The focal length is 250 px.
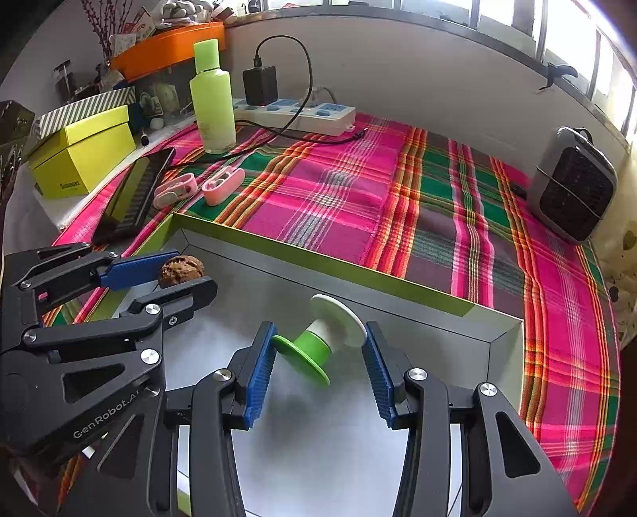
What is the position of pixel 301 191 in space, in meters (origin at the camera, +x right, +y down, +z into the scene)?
(-0.014, -0.069, 0.215)

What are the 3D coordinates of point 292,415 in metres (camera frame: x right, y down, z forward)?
(-0.012, 0.077, 0.110)

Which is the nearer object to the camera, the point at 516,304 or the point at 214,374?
the point at 214,374

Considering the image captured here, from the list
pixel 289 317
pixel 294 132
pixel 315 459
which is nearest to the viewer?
pixel 315 459

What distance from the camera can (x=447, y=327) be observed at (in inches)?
5.14

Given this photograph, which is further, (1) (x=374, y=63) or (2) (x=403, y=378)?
(1) (x=374, y=63)

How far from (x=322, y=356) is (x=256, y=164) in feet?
0.720

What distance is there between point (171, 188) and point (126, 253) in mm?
78

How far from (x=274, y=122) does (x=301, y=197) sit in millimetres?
179

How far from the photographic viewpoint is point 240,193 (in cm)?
21.5

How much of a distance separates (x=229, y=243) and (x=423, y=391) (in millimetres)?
138

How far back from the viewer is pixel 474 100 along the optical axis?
0.296 meters

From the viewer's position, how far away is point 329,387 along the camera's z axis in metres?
0.119

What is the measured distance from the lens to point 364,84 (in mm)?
370

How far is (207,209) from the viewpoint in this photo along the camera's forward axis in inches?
8.00

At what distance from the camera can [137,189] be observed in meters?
0.219

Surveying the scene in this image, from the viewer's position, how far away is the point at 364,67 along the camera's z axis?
1.124ft

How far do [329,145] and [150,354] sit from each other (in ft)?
0.936

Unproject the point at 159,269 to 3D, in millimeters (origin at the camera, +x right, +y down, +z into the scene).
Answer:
(-97, 1, 128)

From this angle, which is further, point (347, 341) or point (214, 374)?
point (347, 341)

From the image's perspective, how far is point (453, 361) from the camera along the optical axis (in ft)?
0.403

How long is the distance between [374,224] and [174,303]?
0.154 metres

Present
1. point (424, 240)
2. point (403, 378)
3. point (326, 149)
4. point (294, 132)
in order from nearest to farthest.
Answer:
point (403, 378) < point (424, 240) < point (326, 149) < point (294, 132)
